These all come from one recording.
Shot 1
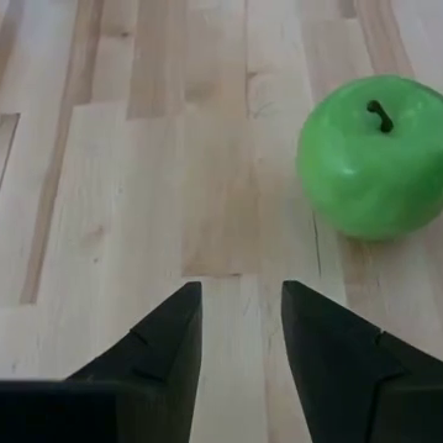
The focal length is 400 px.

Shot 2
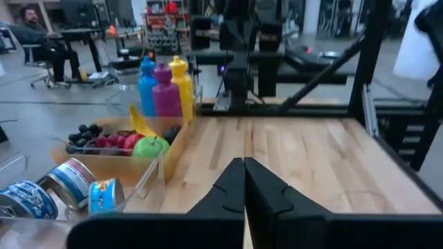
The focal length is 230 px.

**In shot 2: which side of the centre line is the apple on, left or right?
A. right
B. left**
B

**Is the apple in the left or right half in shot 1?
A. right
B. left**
A

